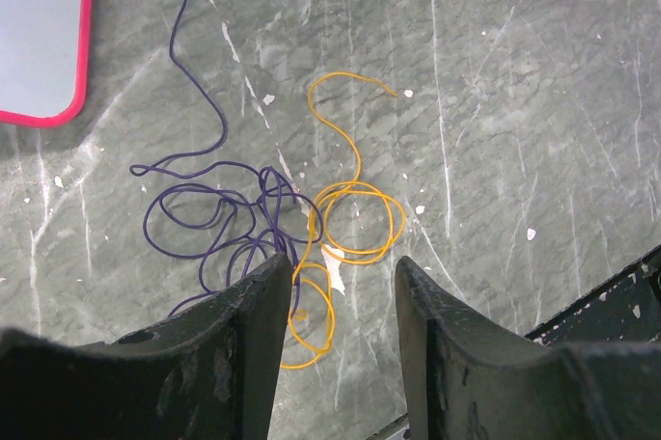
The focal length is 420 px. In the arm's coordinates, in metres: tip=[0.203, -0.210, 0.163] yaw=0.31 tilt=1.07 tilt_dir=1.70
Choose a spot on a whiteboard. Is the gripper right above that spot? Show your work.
Whiteboard: at (21, 15)
Where the gripper would land: (280, 265)
Gap right in the picture ≈ -0.154 m
Gap up in the picture ≈ 0.133 m
Picture right, in the arm's axes = (cos(yaw), sin(yaw)) = (cos(0.31), sin(0.31)) = (0.952, 0.305)
Picture up, in the arm's axes = (-sin(yaw), cos(yaw)) = (-0.305, 0.952)
Move = gap right · picture right + gap up · picture up = -0.154 · (0.952, 0.305) + 0.133 · (-0.305, 0.952) = (-0.187, 0.080) m
New position = tip + move = (0.203, -0.210) + (-0.187, 0.080) = (0.016, -0.130) m
Length of the move = √((-0.187)² + 0.080²) = 0.203 m
Lined up (within 0.02 m)? 0.203 ≥ 0.02, so no
